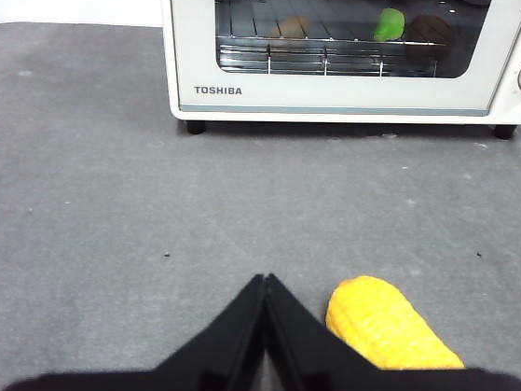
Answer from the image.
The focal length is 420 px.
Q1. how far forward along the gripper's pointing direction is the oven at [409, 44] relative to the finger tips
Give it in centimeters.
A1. 29.0 cm

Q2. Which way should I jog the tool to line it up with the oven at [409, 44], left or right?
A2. right

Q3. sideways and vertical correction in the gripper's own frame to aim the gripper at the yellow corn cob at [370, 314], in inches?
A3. right: 2.0 in, down: 2.1 in

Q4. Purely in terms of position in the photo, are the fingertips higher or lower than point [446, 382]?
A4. higher

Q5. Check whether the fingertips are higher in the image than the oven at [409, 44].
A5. no

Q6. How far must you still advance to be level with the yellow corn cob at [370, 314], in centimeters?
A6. 7.1 cm

